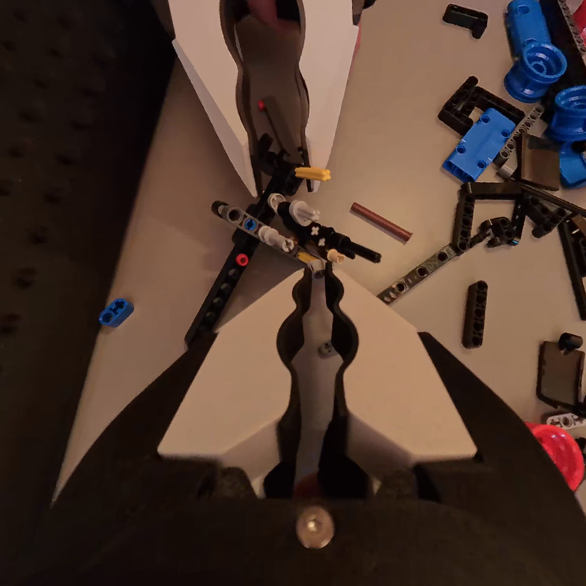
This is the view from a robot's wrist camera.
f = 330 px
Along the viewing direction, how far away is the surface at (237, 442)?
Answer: Roughly 6.5 cm
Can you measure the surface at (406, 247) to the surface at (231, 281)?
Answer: Roughly 10.4 cm
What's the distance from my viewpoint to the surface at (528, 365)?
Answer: Roughly 17.3 cm
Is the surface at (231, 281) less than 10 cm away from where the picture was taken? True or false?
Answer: False
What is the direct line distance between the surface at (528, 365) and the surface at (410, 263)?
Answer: Roughly 8.8 cm
